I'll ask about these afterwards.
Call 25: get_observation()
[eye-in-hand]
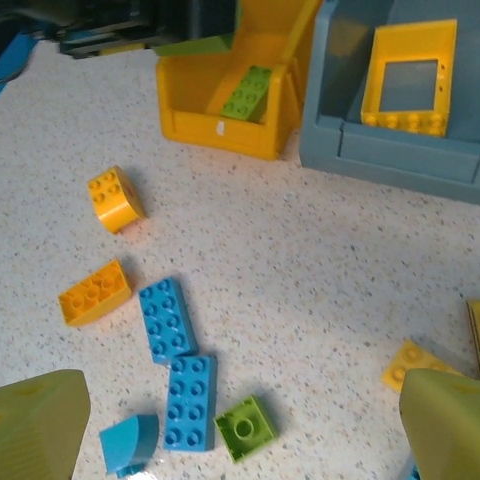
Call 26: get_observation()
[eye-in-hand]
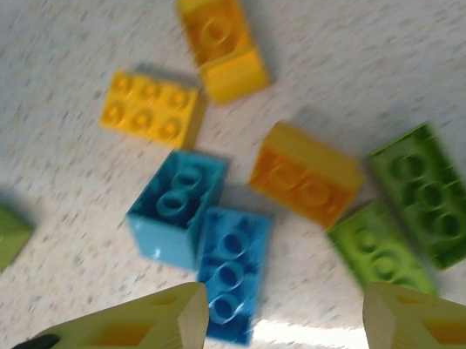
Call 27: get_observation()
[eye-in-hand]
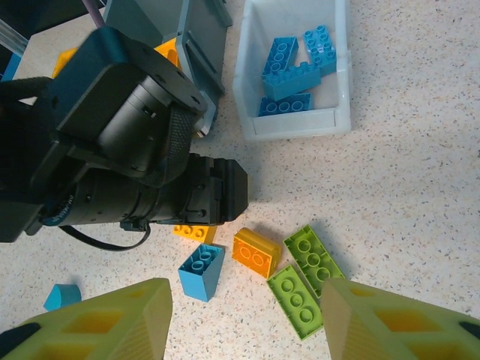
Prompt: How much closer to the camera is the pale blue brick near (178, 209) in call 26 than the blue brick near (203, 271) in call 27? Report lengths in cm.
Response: 15.8

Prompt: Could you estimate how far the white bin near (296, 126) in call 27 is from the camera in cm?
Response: 32.4

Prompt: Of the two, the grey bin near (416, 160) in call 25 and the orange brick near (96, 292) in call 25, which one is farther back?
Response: orange brick

